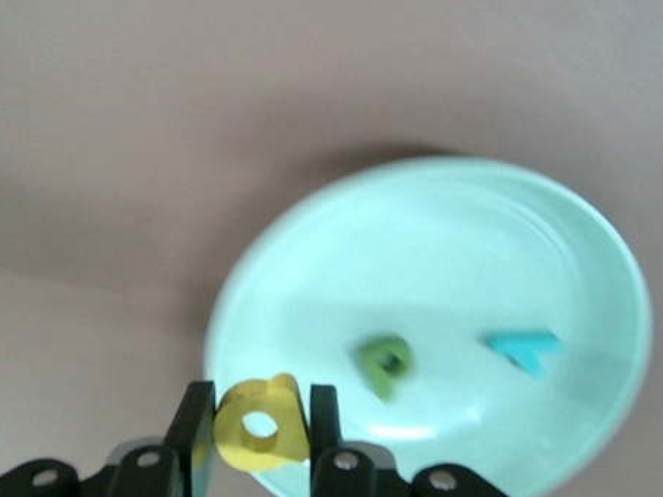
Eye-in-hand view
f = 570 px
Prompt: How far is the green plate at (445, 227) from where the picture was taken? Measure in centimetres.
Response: approx. 25.4 cm

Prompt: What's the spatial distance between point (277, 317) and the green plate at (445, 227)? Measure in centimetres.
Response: approx. 8.6 cm

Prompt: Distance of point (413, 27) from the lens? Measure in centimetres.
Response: approx. 22.2 cm

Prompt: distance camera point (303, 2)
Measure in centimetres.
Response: approx. 21.3 cm

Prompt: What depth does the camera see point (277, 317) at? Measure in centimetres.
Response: approx. 26.1 cm

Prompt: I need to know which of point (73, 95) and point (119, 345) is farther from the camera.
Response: point (119, 345)

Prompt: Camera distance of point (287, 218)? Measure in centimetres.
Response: approx. 25.0 cm

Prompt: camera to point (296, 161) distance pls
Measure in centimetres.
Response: approx. 24.0 cm

